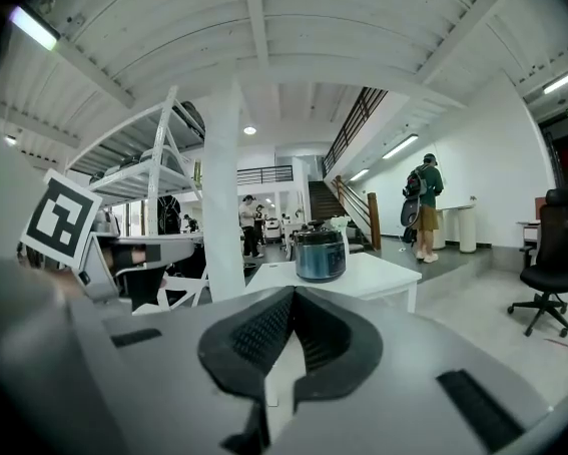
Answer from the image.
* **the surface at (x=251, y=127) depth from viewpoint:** 564.5 cm
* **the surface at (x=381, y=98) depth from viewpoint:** 193.4 cm
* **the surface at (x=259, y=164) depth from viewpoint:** 653.2 cm
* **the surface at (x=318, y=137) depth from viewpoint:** 601.8 cm
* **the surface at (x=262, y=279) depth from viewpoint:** 83.1 cm
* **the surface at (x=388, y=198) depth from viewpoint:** 381.6 cm
